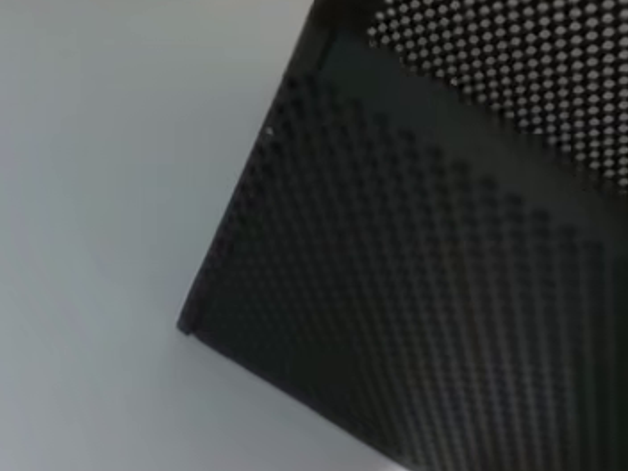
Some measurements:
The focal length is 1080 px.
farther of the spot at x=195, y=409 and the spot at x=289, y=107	the spot at x=195, y=409
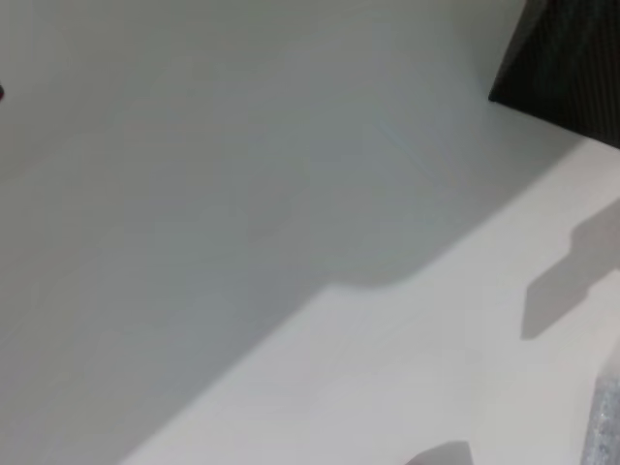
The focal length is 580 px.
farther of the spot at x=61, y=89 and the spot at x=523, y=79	the spot at x=61, y=89
